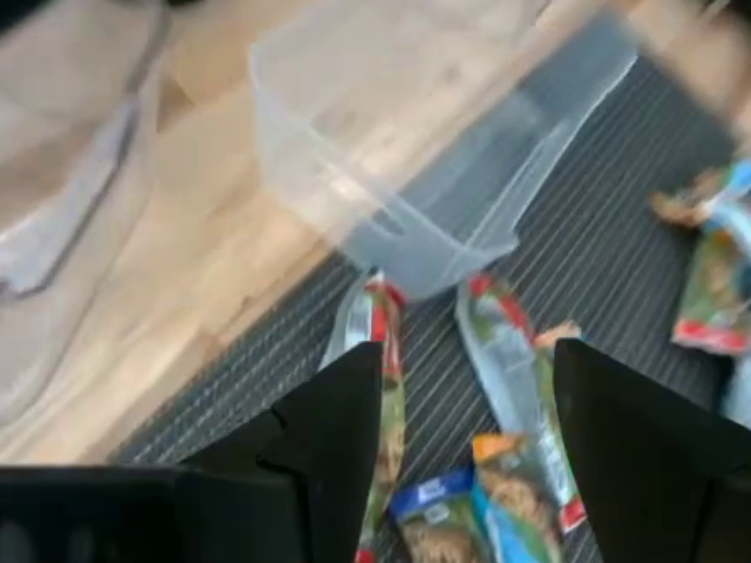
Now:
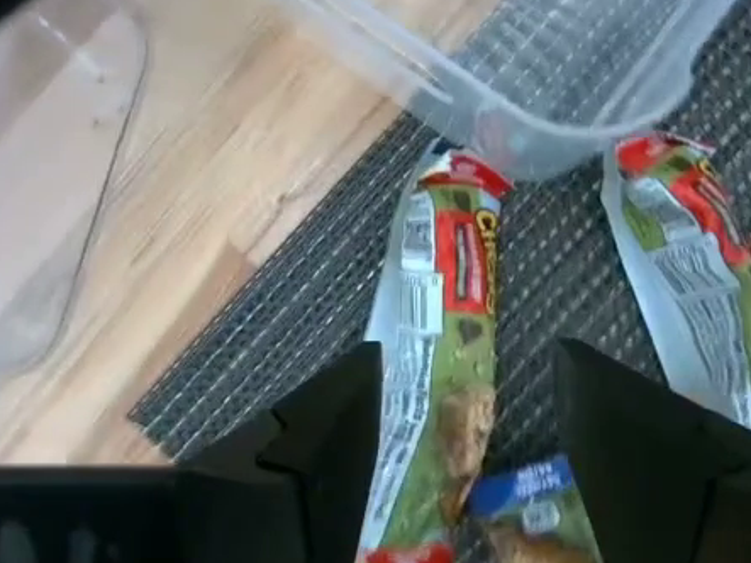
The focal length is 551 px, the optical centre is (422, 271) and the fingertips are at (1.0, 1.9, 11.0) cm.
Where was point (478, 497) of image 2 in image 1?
[395, 504]
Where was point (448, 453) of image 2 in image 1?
[378, 468]
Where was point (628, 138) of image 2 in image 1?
[471, 276]
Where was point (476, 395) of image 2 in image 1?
[393, 429]
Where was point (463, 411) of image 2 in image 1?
[385, 440]
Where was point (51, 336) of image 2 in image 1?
[29, 399]
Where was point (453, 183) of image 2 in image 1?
[380, 292]
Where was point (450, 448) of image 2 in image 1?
[381, 463]
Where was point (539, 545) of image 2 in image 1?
[437, 532]
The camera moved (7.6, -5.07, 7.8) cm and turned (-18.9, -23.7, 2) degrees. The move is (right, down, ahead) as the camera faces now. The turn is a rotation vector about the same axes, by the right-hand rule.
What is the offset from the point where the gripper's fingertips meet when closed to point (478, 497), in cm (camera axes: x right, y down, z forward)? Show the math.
Match in image 1: (395, 504)
Lens distortion: small
Without the rotation = (395, 504) rotated by (18.9, 23.7, -2) degrees = (632, 313)
Disparity in y = 313 − 497 = -184 px
Pixels from centre = 313 − 271 = 42 px
Depth = (focal length × move down − pixels from centre × move ahead) / disparity = (551 × (-5.07) − 42 × 7.8) / (-184) = (-2793.57 − 327.6) / (-184) = -3121.17 / (-184) = 17.0 cm
Right of the camera = (x − centre x) × depth / focal length = (478 − 422) × 17.0 / 551 = 1.7 cm
Down from the camera = (y − centre y) × depth / focal length = (497 − 271) × 17.0 / 551 = 7.0 cm
Offset = (right, down, depth) − fingertips = (1.7, 7.0, 17.0) − (1.0, 1.9, 11.0) = (0.7, 5.1, 6.0) cm
If I closed now, would that point be between the fingertips? no
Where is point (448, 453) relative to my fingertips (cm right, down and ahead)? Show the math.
Match in image 1: (378, 468)
Lens distortion: small
Without the rotation = (378, 468) rotated by (18.9, 23.7, -2) degrees = (615, 279)
Disparity in y = 279 − 453 = -174 px
Pixels from centre = 279 − 271 = 8 px
Depth = (focal length × move down − pixels from centre × move ahead) / disparity = (551 × (-5.07) − 8 × 7.8) / (-174) = (-2793.57 − 62.4) / (-174) = -2855.97 / (-174) = 16.4 cm
Right of the camera = (x − centre x) × depth / focal length = (448 − 422) × 16.4 / 551 = 0.8 cm
Down from the camera = (y − centre y) × depth / focal length = (453 − 271) × 16.4 / 551 = 5.4 cm
Offset = (right, down, depth) − fingertips = (0.8, 5.4, 16.4) − (1.0, 1.9, 11.0) = (-0.2, 3.5, 5.4) cm
If I closed now, would that point be between the fingertips? no
